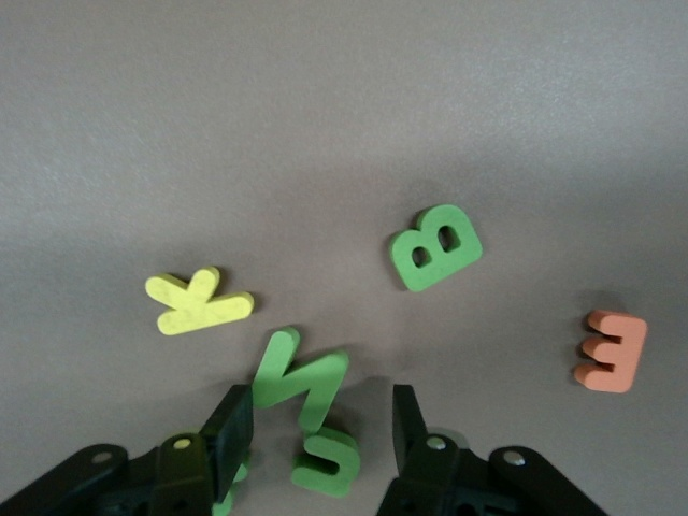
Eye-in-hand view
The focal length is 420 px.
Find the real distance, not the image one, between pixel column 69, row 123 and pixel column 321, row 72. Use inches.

Roughly 3.5in in a straight line.

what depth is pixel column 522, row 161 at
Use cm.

15.5cm.

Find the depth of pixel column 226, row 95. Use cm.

About 14.3cm from the camera.

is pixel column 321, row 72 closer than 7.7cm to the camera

no

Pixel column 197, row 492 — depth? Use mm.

87mm, roughly.

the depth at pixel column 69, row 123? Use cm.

The depth is 14.0cm.

